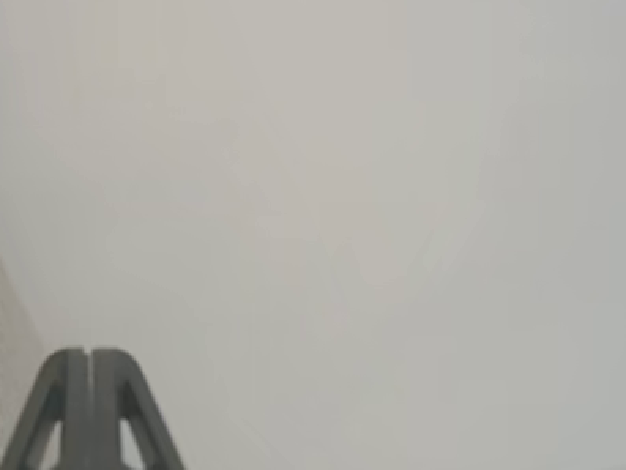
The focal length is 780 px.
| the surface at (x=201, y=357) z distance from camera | 0.711 m |
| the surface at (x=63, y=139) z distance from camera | 0.580 m |
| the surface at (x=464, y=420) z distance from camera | 0.761 m |
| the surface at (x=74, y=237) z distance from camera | 0.630 m |
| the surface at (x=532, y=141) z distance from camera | 0.606 m |
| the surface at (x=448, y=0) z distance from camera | 0.546 m |
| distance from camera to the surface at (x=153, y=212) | 0.623 m |
